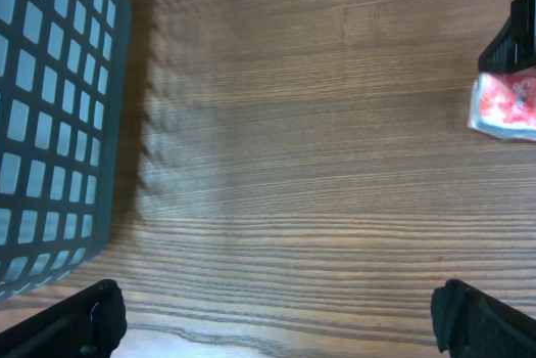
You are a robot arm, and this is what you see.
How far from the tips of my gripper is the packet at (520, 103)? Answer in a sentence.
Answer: The packet at (520, 103) is located 30.2 cm from the end effector's fingertips.
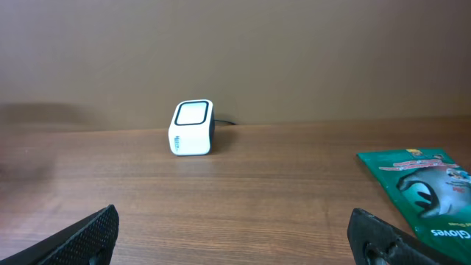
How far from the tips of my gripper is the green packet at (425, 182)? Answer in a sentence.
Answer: The green packet at (425, 182) is located 37.9 cm from the end effector's fingertips.
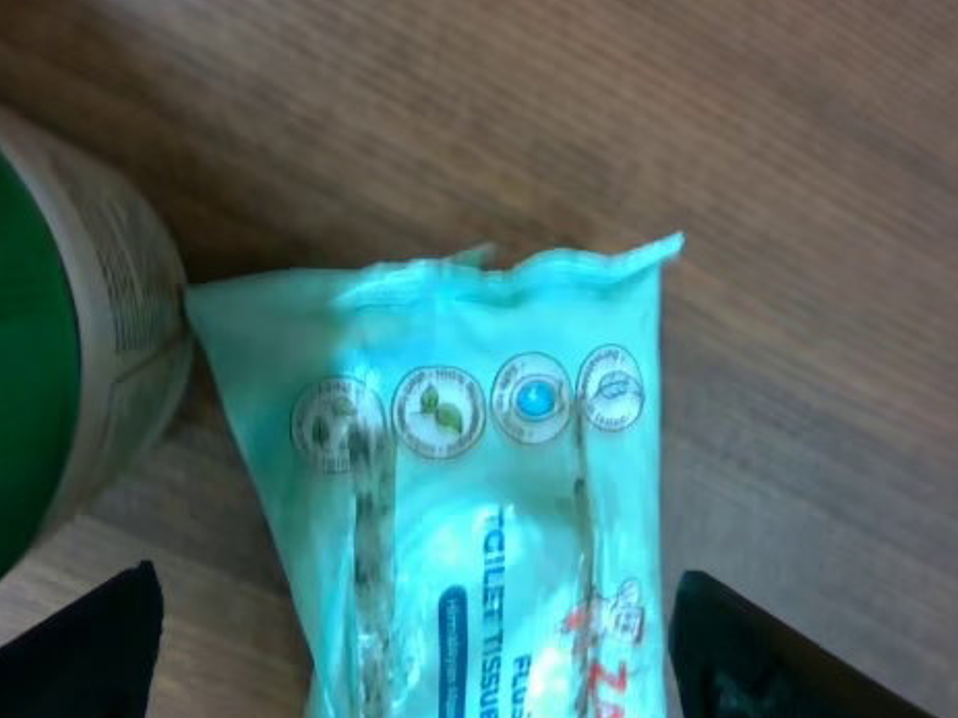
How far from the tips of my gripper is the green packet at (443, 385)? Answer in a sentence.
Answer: The green packet at (443, 385) is located 3.2 cm from the end effector's fingertips.
